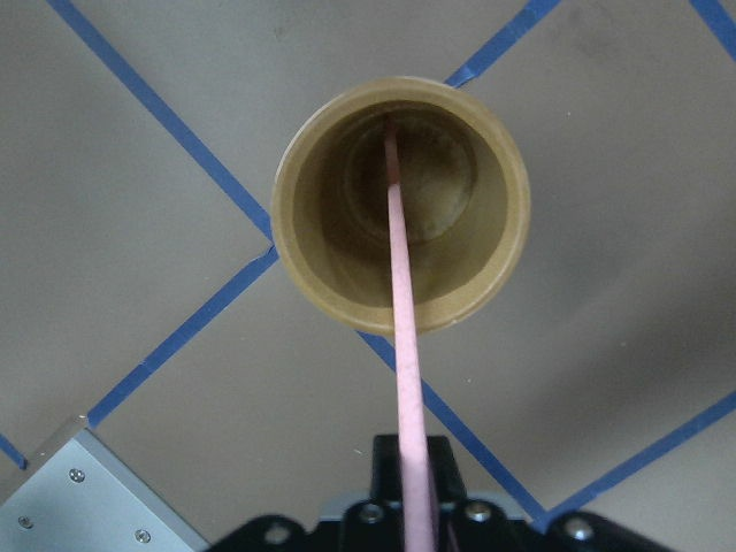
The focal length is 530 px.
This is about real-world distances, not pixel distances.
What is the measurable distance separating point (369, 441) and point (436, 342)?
78 millimetres

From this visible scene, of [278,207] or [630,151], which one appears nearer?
[278,207]

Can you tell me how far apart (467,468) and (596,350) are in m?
0.106

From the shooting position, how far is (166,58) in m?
0.289

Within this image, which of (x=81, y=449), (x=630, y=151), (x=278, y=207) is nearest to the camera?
(x=278, y=207)

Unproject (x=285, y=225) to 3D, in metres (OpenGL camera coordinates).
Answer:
(-0.028, 0.017, -0.177)

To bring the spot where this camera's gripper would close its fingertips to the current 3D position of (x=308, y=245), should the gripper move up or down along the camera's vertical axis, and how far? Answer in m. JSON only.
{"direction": "up", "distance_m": 0.069}

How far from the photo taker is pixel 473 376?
0.313m

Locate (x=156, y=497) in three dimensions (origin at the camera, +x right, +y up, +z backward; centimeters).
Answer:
(-14.5, -15.0, -36.2)

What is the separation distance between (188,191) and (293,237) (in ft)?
0.501

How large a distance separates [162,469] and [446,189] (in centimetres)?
26.1

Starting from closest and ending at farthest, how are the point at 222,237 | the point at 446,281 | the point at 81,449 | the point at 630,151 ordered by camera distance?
the point at 446,281 < the point at 630,151 < the point at 222,237 < the point at 81,449

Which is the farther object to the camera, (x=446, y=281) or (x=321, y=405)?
(x=321, y=405)

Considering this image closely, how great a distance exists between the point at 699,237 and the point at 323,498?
0.269 m

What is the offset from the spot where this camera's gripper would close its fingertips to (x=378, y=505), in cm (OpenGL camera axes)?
(-1.0, 0.8, 4.5)

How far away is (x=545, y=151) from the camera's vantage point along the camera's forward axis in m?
0.278

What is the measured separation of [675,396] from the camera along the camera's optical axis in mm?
302

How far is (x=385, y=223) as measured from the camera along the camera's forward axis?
0.929 feet

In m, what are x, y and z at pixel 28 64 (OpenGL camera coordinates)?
(-0.192, 0.119, -0.298)

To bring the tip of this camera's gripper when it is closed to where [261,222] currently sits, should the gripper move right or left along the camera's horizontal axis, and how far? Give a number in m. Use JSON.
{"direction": "left", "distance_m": 0.074}

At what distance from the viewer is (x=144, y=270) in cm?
32.0

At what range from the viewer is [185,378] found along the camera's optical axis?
1.101 feet

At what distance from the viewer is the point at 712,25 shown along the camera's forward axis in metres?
0.255

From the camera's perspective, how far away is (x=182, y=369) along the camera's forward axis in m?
0.334

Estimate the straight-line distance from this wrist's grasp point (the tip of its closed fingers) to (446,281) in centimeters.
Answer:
6.9

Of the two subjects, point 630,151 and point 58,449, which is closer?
point 630,151

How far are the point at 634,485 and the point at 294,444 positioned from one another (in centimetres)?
20.7
